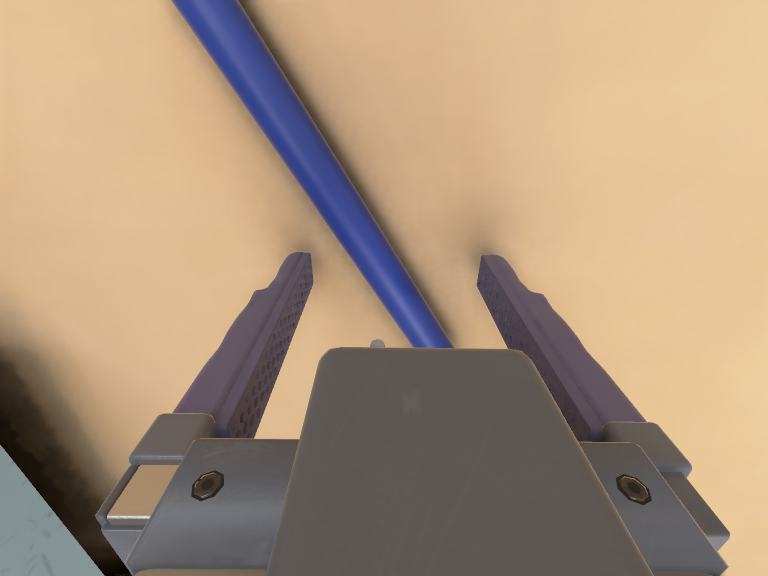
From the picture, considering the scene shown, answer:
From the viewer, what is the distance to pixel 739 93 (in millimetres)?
143

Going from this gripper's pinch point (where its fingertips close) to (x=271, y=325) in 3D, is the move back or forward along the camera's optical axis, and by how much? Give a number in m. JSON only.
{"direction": "back", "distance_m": 0.058}

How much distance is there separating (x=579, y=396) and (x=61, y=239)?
0.782 feet

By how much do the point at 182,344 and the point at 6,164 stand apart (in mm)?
116

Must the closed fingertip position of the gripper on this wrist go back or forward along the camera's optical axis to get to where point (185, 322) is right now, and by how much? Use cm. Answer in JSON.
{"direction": "forward", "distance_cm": 3.2}

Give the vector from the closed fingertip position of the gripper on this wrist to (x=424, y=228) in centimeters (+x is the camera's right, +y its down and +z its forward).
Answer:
(1.5, -2.1, 0.4)

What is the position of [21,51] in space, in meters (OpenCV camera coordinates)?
(-0.145, -0.095, 0.138)

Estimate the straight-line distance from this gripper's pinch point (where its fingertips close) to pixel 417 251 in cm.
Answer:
1.8

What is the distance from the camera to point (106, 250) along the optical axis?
0.18 m

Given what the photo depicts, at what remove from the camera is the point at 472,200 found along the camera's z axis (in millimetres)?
165

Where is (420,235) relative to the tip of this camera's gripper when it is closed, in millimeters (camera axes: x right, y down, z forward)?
(13, -17, 5)

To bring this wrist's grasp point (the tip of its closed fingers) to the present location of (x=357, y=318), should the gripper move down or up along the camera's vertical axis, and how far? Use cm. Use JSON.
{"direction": "down", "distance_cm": 2.7}

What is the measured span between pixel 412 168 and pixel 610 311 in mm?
139

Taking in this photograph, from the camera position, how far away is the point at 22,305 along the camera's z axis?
0.643 feet

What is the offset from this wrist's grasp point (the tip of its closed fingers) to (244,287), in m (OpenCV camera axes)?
(-0.082, 0.009, 0.021)

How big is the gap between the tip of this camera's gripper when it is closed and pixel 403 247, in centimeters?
1.5

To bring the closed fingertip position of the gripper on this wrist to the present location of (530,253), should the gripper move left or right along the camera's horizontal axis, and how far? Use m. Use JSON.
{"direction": "right", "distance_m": 0.070}

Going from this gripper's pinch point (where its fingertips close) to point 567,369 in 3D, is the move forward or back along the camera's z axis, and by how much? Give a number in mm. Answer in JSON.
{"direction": "back", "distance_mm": 75}

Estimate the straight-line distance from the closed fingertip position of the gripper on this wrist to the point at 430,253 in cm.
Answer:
2.3

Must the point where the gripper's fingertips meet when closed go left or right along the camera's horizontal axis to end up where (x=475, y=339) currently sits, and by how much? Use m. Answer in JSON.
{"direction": "right", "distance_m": 0.049}
